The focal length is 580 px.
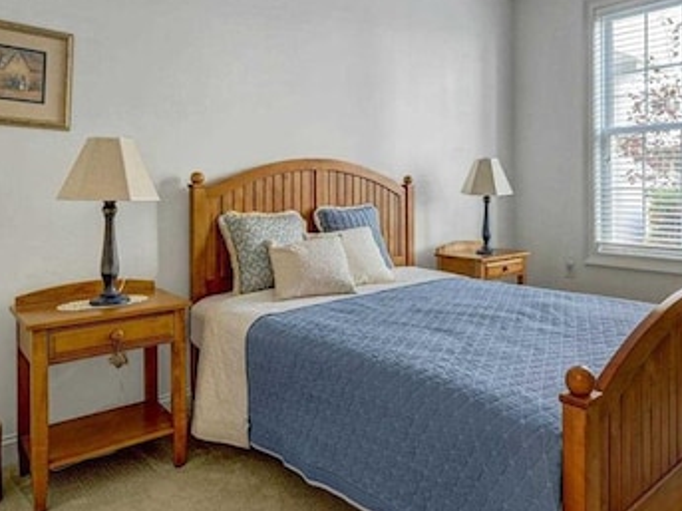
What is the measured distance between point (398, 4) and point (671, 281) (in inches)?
105

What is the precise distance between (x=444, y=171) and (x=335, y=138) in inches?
40.5

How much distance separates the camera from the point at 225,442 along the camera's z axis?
102 inches

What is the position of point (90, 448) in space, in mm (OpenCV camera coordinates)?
(-928, 720, 2389)

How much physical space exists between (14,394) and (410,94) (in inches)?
110

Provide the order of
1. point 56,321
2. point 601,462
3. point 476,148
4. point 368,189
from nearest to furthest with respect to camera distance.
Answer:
1. point 601,462
2. point 56,321
3. point 368,189
4. point 476,148

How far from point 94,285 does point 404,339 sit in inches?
57.6

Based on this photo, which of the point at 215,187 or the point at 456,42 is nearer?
the point at 215,187

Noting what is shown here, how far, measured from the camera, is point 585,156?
13.7ft

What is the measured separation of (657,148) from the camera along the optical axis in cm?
381

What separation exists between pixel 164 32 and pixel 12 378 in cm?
168

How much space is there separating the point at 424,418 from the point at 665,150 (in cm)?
316

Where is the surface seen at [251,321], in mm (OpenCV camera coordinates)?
(-356, 265, 2500)

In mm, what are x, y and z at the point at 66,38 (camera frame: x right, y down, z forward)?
(-1160, -938, 2606)

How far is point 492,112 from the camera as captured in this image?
450 centimetres

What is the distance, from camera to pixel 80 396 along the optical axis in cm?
279

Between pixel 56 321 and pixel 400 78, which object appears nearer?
pixel 56 321

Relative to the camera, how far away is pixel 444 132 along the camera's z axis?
4.18 metres

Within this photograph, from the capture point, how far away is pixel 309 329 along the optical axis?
7.44ft

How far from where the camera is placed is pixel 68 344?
2.28 metres

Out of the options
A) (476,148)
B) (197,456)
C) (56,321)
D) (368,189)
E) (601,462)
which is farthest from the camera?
(476,148)

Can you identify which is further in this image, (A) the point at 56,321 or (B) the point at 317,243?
(B) the point at 317,243

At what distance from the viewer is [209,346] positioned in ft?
8.85
